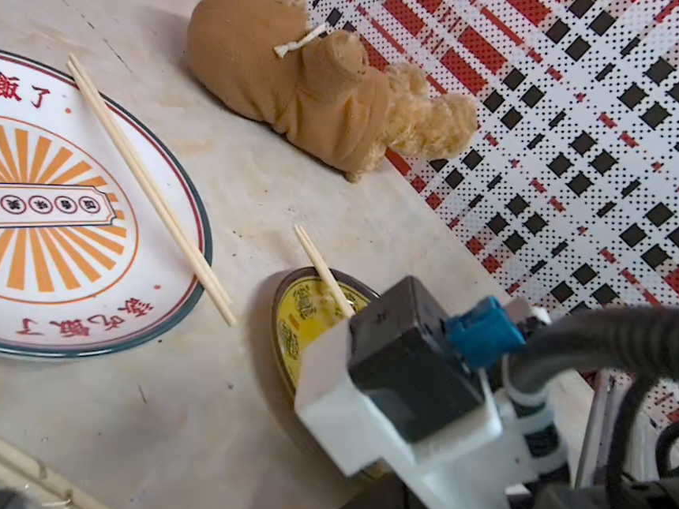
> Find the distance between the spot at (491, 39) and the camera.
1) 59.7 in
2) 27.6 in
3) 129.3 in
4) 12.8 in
2
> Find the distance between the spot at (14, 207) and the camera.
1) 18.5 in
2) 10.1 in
2
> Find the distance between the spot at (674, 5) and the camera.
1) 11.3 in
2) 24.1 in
2
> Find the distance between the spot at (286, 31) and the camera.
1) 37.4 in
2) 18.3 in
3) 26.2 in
2
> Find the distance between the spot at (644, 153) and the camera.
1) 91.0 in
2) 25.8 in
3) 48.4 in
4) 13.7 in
2
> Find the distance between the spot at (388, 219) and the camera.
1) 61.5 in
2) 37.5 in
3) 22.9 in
3
